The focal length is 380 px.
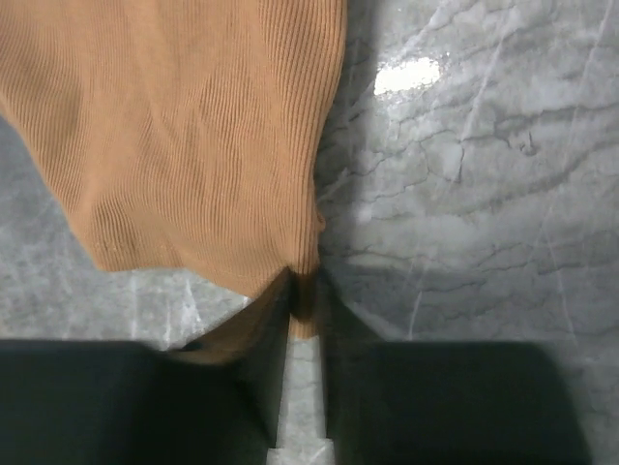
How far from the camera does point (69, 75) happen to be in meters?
0.175

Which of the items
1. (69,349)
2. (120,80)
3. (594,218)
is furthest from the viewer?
(120,80)

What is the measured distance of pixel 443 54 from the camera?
11.0cm

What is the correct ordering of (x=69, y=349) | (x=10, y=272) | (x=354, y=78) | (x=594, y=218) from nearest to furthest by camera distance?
(x=69, y=349) → (x=594, y=218) → (x=354, y=78) → (x=10, y=272)

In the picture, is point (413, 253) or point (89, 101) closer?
point (413, 253)

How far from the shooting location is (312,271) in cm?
14.2

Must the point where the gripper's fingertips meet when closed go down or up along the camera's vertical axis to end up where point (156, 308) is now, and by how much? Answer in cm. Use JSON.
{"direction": "down", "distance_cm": 2.6}

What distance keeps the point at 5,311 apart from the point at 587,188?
437mm

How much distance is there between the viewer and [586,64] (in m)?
0.095

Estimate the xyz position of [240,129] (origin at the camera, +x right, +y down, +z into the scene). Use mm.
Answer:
(-28, -37, 140)

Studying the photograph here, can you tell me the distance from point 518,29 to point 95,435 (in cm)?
12.1

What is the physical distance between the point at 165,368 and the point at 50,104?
0.195 m

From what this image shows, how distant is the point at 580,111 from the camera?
0.320 ft

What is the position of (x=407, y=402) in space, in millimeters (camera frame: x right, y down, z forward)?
(7, 14, 31)

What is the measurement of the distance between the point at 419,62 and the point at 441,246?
0.058 m

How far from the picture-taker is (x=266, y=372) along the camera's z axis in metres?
0.079

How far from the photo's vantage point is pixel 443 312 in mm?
131

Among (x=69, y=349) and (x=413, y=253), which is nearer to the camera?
(x=69, y=349)

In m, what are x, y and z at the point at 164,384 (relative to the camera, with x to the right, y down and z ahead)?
(-0.015, 0.015, 0.037)

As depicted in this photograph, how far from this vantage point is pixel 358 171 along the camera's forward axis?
13.3 centimetres

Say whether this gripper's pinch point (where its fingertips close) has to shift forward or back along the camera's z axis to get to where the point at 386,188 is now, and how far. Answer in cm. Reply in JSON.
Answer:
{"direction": "back", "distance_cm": 2.0}

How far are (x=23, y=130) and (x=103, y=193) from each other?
55 mm

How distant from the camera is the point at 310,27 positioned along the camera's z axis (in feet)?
0.377

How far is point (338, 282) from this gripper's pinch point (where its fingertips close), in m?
0.014

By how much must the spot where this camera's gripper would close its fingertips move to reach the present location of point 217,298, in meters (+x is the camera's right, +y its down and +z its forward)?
(-0.044, 0.015, 0.039)

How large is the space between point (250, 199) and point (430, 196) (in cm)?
6.7
